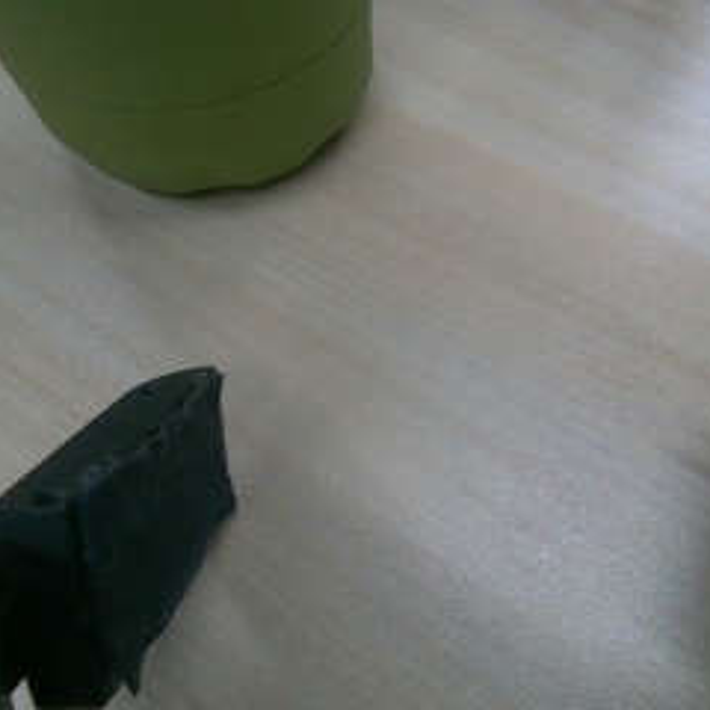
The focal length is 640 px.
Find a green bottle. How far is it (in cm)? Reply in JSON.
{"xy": [193, 93], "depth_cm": 10.5}
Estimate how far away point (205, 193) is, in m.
0.132
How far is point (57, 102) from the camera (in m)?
0.108
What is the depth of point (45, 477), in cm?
6.0
